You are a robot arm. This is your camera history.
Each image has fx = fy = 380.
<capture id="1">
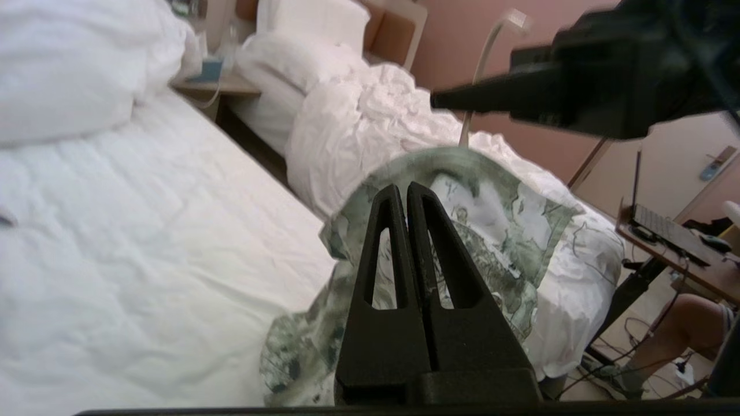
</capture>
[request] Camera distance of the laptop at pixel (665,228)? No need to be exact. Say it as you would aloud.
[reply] fifty inches
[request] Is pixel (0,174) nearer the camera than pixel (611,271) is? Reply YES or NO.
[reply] YES
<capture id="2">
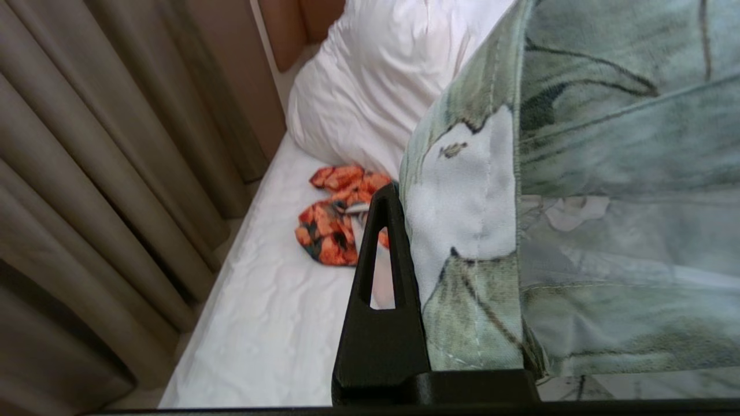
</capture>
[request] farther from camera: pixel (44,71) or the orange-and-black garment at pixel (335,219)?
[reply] pixel (44,71)
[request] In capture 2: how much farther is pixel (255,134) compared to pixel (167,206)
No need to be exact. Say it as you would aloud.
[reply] eighteen inches
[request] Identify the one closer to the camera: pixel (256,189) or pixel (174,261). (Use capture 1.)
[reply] pixel (174,261)
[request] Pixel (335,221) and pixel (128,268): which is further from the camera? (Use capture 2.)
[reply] pixel (128,268)
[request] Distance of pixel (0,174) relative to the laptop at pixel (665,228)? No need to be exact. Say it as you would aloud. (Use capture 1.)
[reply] sixty-nine inches
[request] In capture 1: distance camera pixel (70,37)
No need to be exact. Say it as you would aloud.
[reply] twenty-seven inches
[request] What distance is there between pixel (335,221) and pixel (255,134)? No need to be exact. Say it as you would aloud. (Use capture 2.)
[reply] forty-nine inches
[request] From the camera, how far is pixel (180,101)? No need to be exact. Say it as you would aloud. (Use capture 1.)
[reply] forty-four inches
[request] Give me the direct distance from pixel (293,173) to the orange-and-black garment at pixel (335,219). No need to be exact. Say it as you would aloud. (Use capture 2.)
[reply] twelve inches
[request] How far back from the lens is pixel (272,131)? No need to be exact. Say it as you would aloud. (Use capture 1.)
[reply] sixty-six inches
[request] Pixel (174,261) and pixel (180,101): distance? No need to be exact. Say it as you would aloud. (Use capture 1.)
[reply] twenty-eight inches
